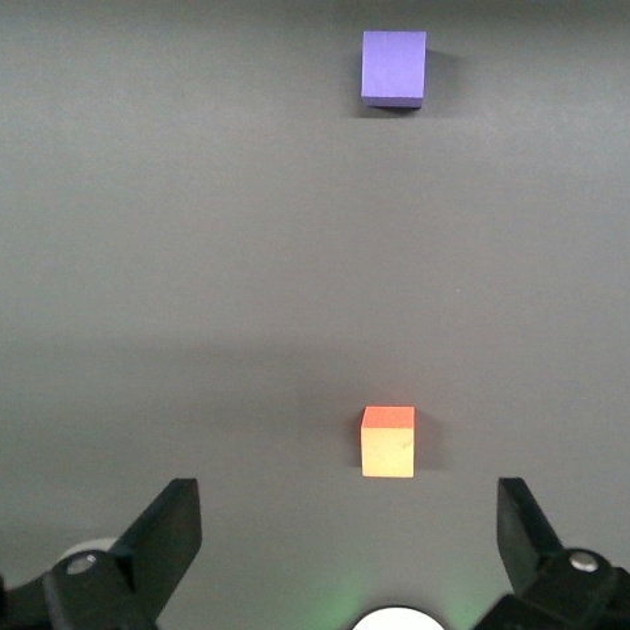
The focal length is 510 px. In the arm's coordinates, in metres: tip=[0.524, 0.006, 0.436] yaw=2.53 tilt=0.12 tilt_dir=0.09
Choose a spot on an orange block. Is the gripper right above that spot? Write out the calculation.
Orange block: pixel (387, 429)
Spot straight below the gripper: (395, 292)
Error right in the picture ~ -0.007 m
Error up in the picture ~ -0.152 m
Picture right, in the arm's axes = (cos(yaw), sin(yaw)) = (cos(2.53), sin(2.53)) = (-0.819, 0.574)
Picture up, in the arm's axes = (-sin(yaw), cos(yaw)) = (-0.574, -0.819)
Move = error right * picture right + error up * picture up = -0.007 * (-0.819, 0.574) + (-0.152) * (-0.574, -0.819) = (0.093, 0.120) m
New position = tip + move = (0.524, 0.006) + (0.093, 0.120) = (0.617, 0.126) m
Length of the move = sqrt(0.093**2 + 0.120**2) = 0.152 m
Lined up (within 0.02 m)? 0.152 >= 0.02, so no
